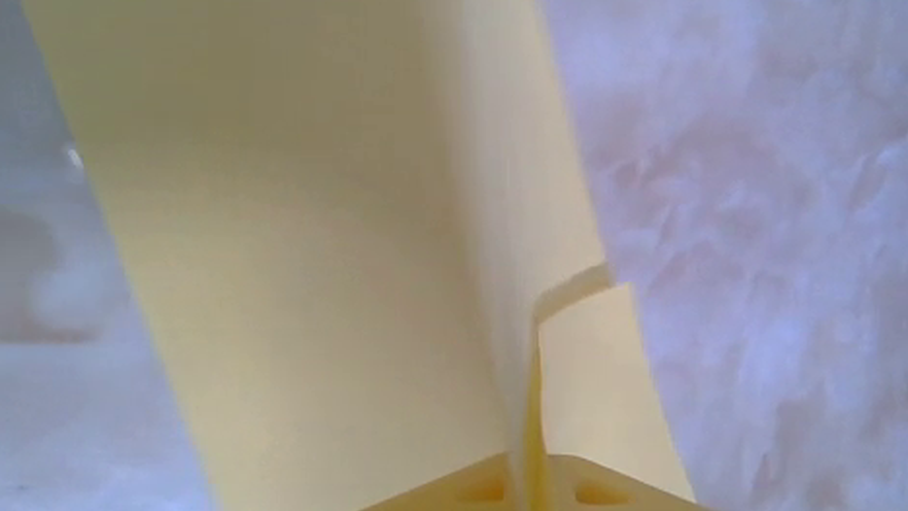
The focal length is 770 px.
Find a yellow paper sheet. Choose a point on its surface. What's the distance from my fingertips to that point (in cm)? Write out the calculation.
Where the fingertips would meet: pixel (544, 489), depth ~ 9.4 cm
Yellow paper sheet: pixel (288, 28), depth ~ 15.5 cm
Forward = object depth - fingertip depth = 15.5 - 9.4 = 6.1 cm
Right of the fingertips ~ -5.1 cm
Down from the fingertips ~ -7.1 cm
Straight-line distance = sqrt(forward**2 + right**2 + down**2) = sqrt(6.1**2 + (-5.1)**2 + (-7.1)**2) = 10.7 cm
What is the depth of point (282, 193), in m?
0.157
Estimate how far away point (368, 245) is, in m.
0.170
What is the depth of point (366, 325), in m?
0.171
